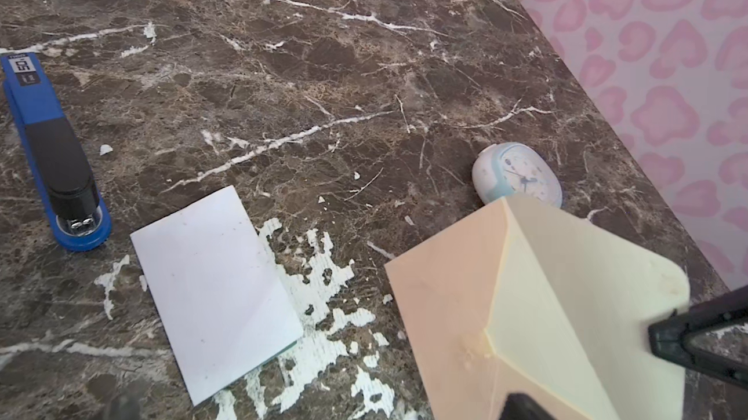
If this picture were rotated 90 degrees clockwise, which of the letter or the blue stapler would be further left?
the letter
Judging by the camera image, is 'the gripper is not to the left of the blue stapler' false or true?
true
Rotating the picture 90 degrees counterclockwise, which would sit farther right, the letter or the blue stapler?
the letter
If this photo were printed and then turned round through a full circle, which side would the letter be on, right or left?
left
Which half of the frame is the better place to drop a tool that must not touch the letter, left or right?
right
